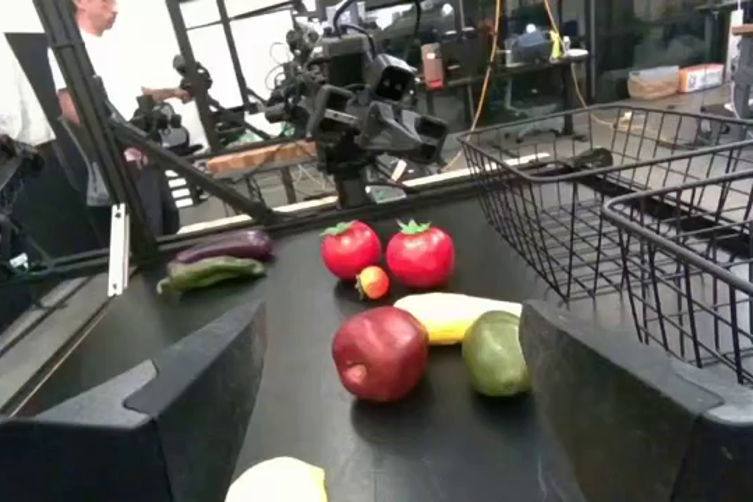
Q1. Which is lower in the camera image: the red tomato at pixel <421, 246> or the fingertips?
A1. the fingertips

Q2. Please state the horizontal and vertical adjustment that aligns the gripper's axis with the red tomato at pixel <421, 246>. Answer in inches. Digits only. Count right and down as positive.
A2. 1.9, 4.1

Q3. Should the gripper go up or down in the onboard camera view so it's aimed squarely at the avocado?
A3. down

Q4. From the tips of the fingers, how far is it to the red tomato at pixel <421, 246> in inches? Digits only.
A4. 13.8

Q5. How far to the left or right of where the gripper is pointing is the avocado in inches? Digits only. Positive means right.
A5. 3.0

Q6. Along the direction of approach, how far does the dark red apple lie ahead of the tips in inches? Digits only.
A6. 6.9

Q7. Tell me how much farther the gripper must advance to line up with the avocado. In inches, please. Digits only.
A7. 6.4

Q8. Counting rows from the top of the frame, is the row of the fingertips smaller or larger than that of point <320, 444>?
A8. smaller

